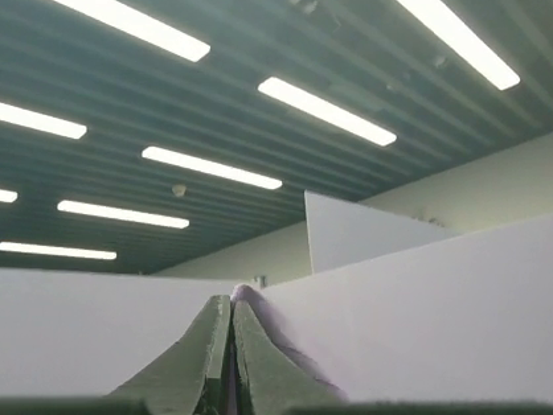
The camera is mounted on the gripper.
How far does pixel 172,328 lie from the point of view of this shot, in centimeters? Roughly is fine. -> That's 104 cm.
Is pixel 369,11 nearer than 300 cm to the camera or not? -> Yes
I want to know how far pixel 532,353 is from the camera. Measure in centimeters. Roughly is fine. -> Close to 82 cm.
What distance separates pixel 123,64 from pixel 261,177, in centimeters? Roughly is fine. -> My estimate is 158 cm.
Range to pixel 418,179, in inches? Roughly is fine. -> It's 167 in away.
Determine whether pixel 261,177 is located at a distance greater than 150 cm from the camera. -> Yes
